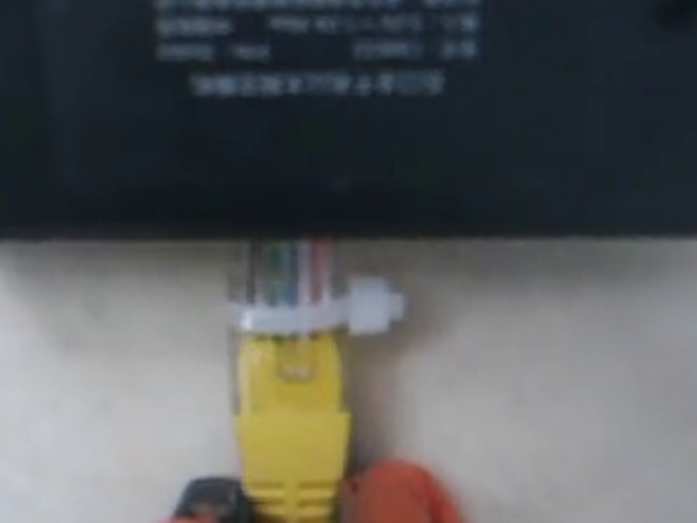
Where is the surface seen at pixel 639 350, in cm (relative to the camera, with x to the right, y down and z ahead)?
(3.1, 0.9, 12.4)

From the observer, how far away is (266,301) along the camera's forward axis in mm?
106

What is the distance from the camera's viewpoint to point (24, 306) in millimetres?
120

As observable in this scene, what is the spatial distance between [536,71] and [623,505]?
5.8cm

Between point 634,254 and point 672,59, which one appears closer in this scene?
point 672,59

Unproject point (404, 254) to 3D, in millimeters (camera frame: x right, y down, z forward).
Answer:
(6, -1, 119)

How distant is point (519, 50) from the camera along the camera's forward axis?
9.0cm

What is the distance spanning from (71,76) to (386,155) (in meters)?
0.026

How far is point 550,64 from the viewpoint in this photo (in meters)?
0.091

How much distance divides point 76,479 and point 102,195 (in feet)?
0.148

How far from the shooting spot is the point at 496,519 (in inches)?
5.06

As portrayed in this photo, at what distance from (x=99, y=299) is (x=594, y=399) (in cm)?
5.4

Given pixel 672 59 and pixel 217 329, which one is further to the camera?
pixel 217 329

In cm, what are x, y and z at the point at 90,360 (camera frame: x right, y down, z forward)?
(-2.7, 1.0, 12.2)

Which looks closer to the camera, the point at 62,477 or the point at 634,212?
the point at 634,212

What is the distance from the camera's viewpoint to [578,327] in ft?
0.402

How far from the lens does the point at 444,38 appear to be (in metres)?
0.090

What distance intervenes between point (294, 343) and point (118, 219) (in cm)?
2.2

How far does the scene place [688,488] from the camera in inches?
5.05

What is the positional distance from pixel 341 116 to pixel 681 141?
1.07 inches

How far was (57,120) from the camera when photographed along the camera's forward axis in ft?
0.298
